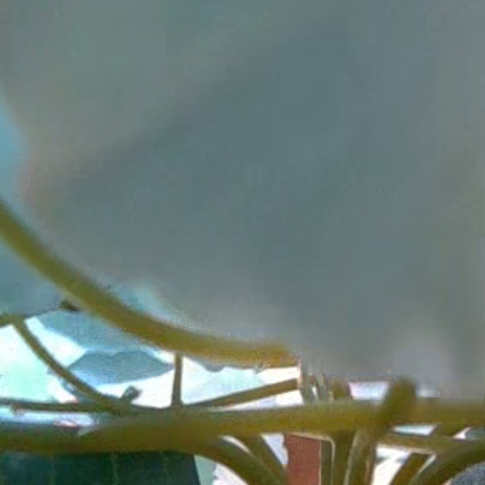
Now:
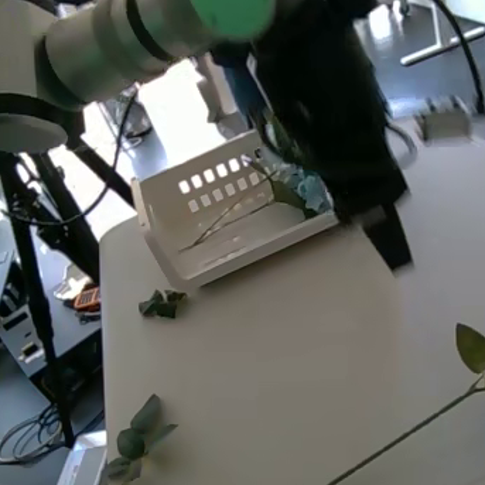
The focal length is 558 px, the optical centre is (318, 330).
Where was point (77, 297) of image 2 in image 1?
out of view
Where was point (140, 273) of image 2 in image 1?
out of view
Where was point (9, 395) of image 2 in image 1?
out of view
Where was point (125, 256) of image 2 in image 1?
out of view
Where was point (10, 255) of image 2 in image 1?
out of view
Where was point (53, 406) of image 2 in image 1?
out of view
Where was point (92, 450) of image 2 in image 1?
out of view
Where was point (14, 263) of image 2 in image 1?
out of view
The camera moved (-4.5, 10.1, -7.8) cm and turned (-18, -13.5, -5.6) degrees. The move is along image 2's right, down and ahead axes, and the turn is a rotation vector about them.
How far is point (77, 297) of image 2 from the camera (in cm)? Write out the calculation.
Same point in image 1: out of view, so can't triangulate
Depth ≈ 209.0 cm
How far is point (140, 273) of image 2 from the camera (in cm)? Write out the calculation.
Same point in image 1: out of view, so can't triangulate
Depth ≈ 97.1 cm
